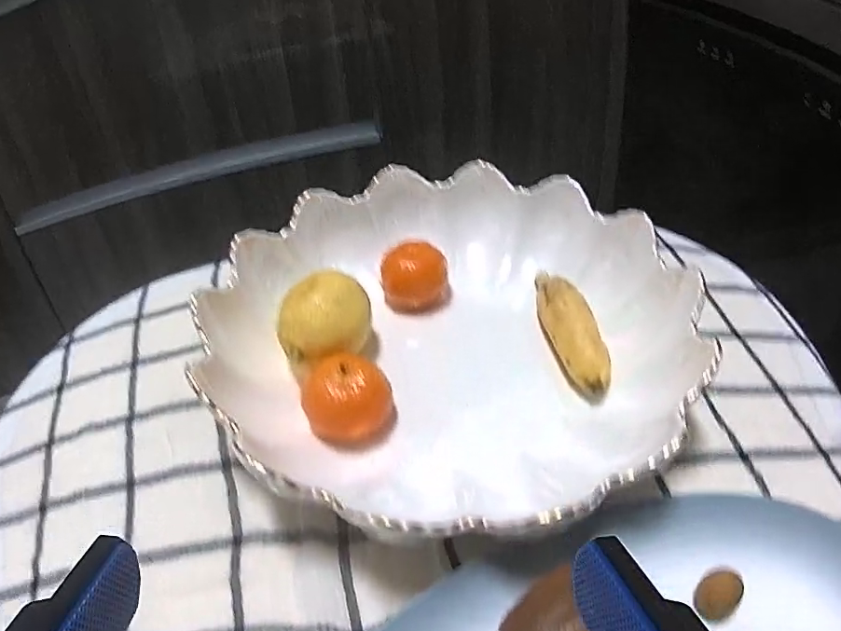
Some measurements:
Give a pixel on the lemon, and its distance along the optical axis in cm. -> (324, 314), 31.2cm
Find the small banana and give the pixel. -> (572, 336)
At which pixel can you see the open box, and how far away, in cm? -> This image doesn't seem to have an open box in it.
Where along the depth axis is the pale blue plate located at (820, 571), counting from the camera? -> 20.3cm
